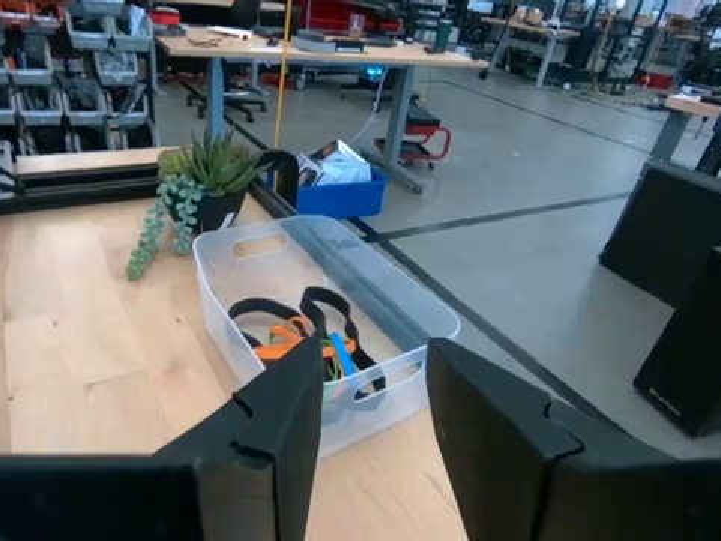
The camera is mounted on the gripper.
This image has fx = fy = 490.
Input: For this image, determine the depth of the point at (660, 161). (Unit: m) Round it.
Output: 2.3 metres.
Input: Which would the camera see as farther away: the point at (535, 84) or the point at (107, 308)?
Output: The point at (535, 84).
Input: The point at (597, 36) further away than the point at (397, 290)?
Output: Yes.
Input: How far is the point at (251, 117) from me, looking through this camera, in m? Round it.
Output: 3.6 metres.
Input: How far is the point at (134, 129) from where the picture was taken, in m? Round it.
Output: 2.1 metres.
